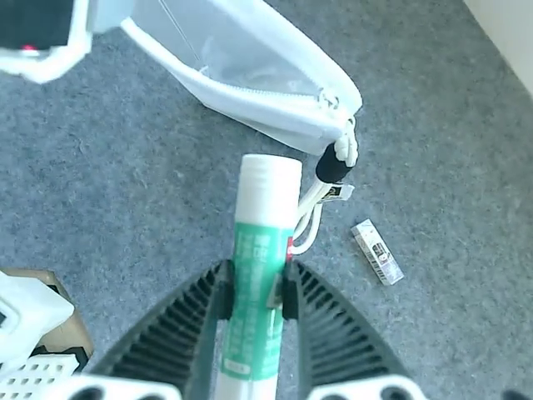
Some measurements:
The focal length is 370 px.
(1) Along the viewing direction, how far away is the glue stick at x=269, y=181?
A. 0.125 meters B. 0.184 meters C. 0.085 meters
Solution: A
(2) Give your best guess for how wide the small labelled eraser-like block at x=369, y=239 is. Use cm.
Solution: 2.0 centimeters
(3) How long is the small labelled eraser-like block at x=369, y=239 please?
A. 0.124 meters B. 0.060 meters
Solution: B
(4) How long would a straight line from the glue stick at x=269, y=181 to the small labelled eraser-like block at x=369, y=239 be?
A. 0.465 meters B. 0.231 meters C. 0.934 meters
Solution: B
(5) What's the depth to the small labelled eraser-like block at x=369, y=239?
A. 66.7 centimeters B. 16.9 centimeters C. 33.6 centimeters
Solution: C
